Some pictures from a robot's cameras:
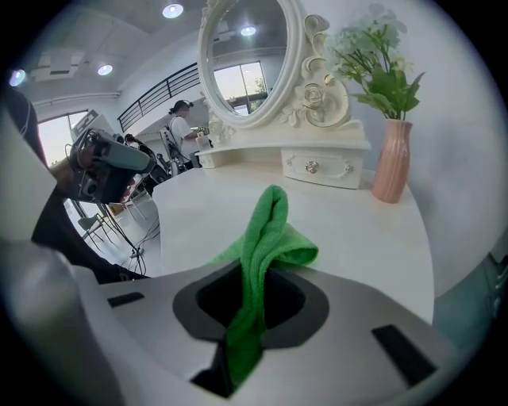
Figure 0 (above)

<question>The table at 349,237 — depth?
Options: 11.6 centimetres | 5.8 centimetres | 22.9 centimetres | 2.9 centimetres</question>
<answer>11.6 centimetres</answer>
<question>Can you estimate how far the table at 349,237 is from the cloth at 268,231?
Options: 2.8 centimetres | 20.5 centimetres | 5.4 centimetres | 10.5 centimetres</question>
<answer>10.5 centimetres</answer>
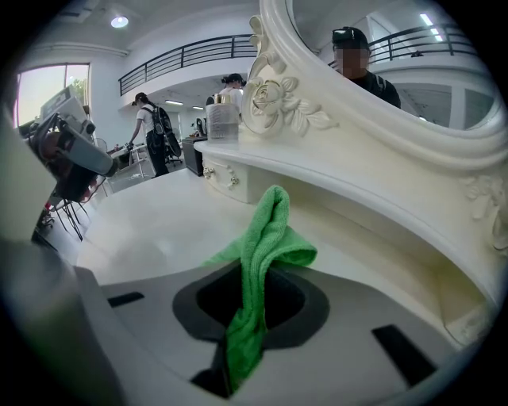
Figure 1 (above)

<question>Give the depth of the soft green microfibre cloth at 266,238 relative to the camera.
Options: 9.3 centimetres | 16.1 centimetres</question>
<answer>9.3 centimetres</answer>
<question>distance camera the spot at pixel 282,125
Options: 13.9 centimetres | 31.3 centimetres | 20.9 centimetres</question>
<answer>20.9 centimetres</answer>
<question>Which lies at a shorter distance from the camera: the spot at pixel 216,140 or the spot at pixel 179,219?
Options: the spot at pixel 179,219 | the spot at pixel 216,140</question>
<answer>the spot at pixel 179,219</answer>
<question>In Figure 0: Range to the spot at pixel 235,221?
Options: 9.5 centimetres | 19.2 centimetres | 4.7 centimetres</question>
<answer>19.2 centimetres</answer>
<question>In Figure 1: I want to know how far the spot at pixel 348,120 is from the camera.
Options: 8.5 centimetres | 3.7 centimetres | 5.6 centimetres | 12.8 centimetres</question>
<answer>12.8 centimetres</answer>
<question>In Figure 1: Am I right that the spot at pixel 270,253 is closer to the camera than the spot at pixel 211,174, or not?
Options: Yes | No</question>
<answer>Yes</answer>
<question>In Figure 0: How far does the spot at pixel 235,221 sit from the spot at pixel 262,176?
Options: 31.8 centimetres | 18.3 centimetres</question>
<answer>18.3 centimetres</answer>
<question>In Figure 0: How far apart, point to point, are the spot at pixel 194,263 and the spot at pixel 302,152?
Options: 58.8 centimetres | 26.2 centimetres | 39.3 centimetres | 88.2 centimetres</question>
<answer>26.2 centimetres</answer>
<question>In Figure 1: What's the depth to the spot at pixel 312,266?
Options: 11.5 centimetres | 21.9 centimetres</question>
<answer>11.5 centimetres</answer>
